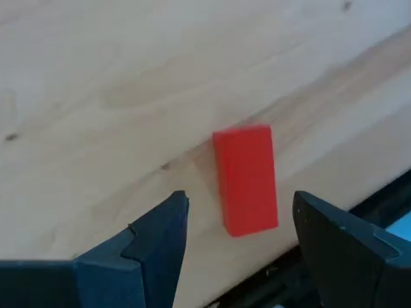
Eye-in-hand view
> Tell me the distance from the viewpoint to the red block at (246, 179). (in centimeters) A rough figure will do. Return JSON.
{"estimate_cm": 16}
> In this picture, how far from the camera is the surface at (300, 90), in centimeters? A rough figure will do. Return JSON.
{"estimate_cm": 17}
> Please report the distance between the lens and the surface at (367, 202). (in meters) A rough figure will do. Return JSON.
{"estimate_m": 0.20}
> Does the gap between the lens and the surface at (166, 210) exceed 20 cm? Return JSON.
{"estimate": false}
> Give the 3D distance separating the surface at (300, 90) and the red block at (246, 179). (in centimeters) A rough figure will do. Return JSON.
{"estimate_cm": 7}
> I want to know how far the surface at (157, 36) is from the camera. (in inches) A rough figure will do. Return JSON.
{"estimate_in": 6}
